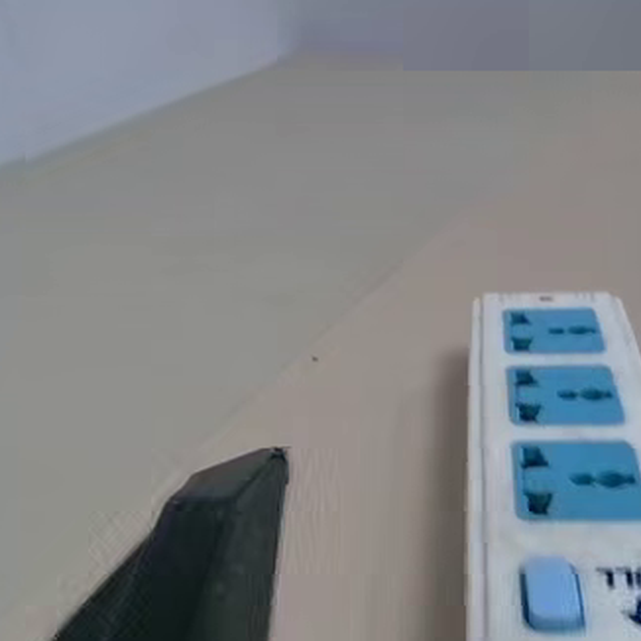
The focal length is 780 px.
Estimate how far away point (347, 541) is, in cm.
23.5
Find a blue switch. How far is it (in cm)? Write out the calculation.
Position in the image: (549, 579)
Opposite edges: (522, 594), (581, 594)
Size in the image = 581 - 522 = 59 px
Real size ≈ 1.2 cm
Distance = focal length * real size / size in the image = 780 * 1.2 / 59 = 15.9 cm
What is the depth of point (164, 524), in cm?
7.6
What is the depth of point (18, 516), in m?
0.257
